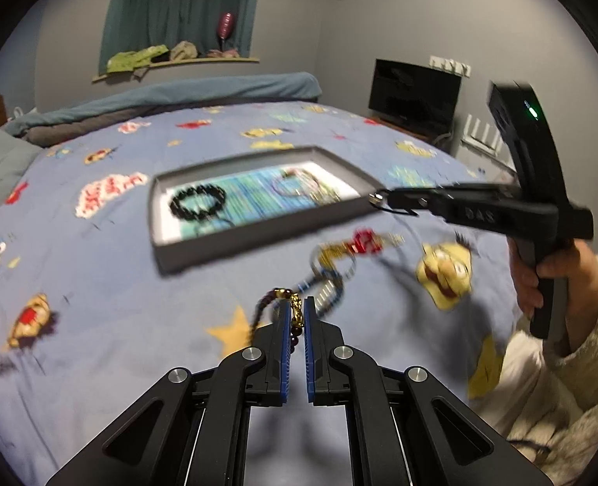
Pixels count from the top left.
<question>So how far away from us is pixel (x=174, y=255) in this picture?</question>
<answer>Approximately 20.5 centimeters</answer>
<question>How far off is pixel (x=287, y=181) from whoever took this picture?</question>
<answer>Approximately 37.3 centimeters</answer>
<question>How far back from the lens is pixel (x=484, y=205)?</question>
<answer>Approximately 11.5 centimeters</answer>
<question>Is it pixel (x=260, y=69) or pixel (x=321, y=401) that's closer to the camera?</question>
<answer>Pixel (x=321, y=401)</answer>
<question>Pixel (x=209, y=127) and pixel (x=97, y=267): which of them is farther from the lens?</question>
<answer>Pixel (x=209, y=127)</answer>
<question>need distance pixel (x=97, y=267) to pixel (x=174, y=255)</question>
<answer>Approximately 11.4 centimeters</answer>
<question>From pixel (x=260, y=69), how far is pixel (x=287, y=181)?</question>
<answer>Approximately 233.0 centimeters</answer>
